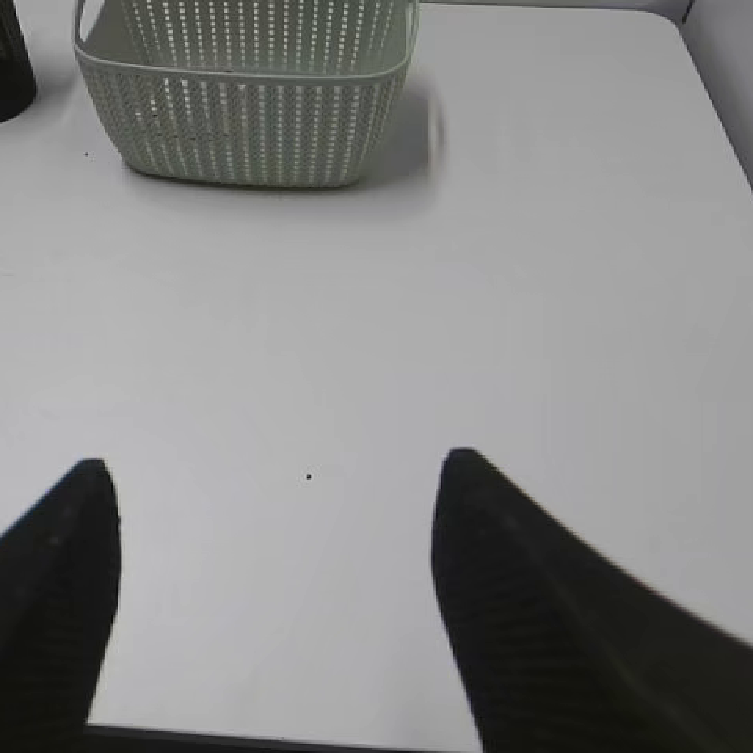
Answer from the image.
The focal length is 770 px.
1. What's the planar correction from the current tool axis to the basket seen at column 243, row 93? (Unit: centimetres) A rough figure will do. Number only. Positive means right and down.
(-1, -2)
2. how far in front of the tool tip is the basket seen at column 243, row 93, along the approach
(Unit: centimetres) A rough figure will do. Number only.
36
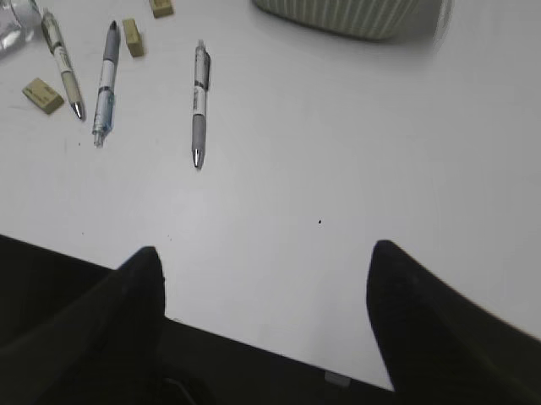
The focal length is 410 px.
3. how far in front of the tool tip is the pen seen at column 106, row 93, along the approach
(Unit: centimetres) A rough figure will do. Number only.
32
